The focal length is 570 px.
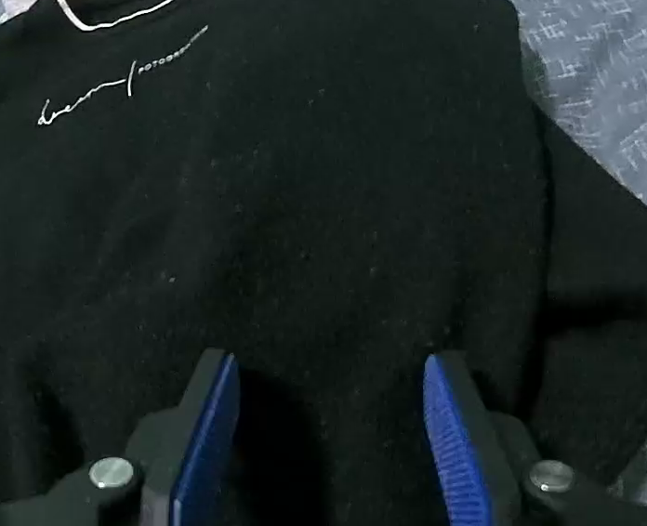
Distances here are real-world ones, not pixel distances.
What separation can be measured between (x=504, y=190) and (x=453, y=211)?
18 mm

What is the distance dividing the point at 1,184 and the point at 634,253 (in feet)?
1.050

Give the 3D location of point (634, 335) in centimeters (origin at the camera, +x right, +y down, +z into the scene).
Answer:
(8.4, 2.1, 13.8)

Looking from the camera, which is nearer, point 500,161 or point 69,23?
point 500,161

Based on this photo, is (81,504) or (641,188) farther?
(641,188)

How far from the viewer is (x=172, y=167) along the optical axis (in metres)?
0.241

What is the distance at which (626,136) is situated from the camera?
0.629 feet

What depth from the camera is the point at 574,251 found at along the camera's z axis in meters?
0.153

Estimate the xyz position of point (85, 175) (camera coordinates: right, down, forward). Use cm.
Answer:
(-12.0, -4.3, 26.8)

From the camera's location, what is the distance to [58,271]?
23.5 cm

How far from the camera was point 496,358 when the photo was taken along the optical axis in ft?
0.432

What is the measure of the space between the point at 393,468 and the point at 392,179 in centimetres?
8.0

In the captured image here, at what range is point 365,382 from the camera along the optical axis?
0.430ft

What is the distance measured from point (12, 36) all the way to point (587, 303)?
48.2 cm

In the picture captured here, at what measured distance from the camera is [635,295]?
0.140 m

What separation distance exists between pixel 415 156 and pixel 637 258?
0.072 metres

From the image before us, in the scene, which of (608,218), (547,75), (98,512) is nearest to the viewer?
(98,512)

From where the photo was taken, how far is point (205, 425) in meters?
0.091

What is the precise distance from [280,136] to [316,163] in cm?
1.9

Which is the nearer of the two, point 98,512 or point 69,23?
point 98,512

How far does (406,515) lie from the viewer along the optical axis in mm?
115

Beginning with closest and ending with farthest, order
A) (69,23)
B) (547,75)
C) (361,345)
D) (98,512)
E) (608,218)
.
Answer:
1. (98,512)
2. (361,345)
3. (608,218)
4. (547,75)
5. (69,23)

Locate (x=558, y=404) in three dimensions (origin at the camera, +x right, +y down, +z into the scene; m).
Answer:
(0.059, 0.037, 0.134)
